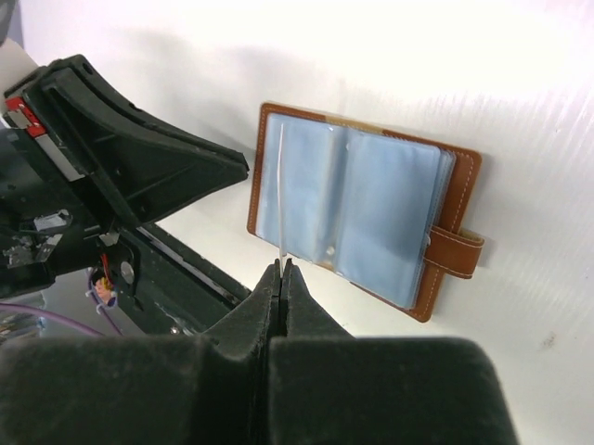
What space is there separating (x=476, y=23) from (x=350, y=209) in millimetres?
117

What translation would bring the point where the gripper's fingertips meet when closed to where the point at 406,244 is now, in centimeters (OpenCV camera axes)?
(6.6, -0.9, 5.5)

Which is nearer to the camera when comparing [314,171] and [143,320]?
[314,171]

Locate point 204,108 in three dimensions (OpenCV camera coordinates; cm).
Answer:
(-8.2, -9.9, 31.2)

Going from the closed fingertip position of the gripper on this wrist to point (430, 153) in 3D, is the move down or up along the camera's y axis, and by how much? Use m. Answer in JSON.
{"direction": "up", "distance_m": 0.056}

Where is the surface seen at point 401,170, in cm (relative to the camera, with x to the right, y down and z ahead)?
(5.5, -3.0, 19.8)

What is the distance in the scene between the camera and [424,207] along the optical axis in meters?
0.193

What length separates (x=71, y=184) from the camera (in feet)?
0.677

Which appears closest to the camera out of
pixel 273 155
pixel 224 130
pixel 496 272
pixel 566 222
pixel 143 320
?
pixel 566 222

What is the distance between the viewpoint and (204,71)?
0.304 metres

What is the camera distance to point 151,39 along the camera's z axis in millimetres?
339

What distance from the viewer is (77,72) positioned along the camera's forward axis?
0.205 m

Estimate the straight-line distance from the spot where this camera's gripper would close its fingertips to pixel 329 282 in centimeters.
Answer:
12.2

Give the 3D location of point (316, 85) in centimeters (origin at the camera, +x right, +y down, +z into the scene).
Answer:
(1.2, -9.2, 24.0)

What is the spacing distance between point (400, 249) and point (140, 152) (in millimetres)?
167

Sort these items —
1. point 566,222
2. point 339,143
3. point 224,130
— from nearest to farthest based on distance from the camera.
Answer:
point 566,222, point 339,143, point 224,130

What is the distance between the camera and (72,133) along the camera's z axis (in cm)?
19.7

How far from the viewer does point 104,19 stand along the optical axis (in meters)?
0.384

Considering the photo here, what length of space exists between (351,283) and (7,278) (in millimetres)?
373

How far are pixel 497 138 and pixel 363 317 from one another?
0.462 ft

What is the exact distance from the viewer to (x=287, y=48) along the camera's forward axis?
24.8 centimetres

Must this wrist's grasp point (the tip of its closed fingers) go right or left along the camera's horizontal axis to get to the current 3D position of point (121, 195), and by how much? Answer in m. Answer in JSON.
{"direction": "left", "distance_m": 0.104}

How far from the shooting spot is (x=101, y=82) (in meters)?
0.222

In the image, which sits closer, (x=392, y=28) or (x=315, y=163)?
(x=392, y=28)

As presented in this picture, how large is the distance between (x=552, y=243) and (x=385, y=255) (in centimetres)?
8.3

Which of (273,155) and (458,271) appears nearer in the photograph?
(458,271)
